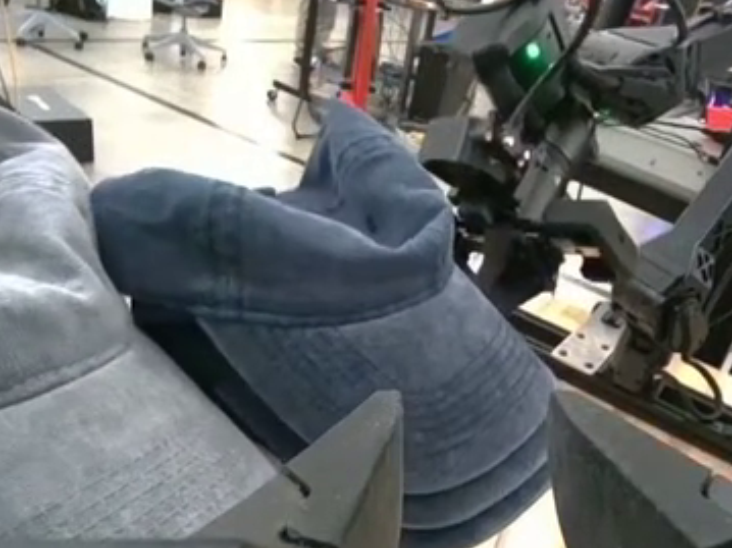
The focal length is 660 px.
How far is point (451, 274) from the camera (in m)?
0.300
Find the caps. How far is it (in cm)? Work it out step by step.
Pixel: (472, 510)
Opposite edges: (257, 406), (447, 202)
Size in pixels = sqrt((447 - 257)^2 + (406 - 202)^2) = 279 px
Physical size ≈ 12.4 cm
Depth = focal length * physical size / size in pixels = 660 * 12.4 / 279 = 29.3 cm
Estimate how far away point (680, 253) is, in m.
0.608
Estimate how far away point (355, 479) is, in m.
0.073
